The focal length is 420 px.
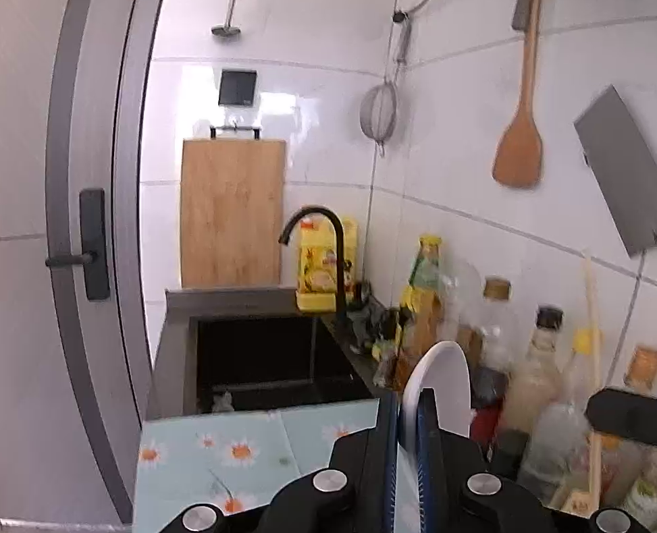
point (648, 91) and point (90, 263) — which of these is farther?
point (90, 263)

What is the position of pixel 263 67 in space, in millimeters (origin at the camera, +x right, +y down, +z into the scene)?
(-177, -482, 928)

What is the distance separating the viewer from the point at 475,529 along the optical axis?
6.4cm

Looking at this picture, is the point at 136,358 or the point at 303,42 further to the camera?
the point at 136,358

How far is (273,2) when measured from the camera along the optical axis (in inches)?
34.74

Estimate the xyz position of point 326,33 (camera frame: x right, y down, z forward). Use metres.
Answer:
(-0.030, -0.587, 0.939)

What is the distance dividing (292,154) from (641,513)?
38.91 inches

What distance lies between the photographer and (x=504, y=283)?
48.7 centimetres

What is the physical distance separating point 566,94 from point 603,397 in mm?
455

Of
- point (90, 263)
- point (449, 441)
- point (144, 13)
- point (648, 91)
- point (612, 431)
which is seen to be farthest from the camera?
point (90, 263)

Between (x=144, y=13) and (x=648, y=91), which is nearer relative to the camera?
(x=648, y=91)

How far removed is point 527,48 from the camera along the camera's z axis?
48.8 cm

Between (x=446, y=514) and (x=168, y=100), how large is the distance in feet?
3.38

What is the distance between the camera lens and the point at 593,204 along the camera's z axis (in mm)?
410

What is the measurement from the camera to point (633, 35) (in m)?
0.33

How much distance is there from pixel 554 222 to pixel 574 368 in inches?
7.77

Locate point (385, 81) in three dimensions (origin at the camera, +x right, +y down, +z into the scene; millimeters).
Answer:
(125, -467, 975)

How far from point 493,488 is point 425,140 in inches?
32.12

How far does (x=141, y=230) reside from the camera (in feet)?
3.18

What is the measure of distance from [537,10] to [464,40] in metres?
0.21

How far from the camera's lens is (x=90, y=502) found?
3.689 ft

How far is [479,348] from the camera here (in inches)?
19.49

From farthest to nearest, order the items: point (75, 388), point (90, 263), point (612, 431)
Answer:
point (75, 388)
point (90, 263)
point (612, 431)
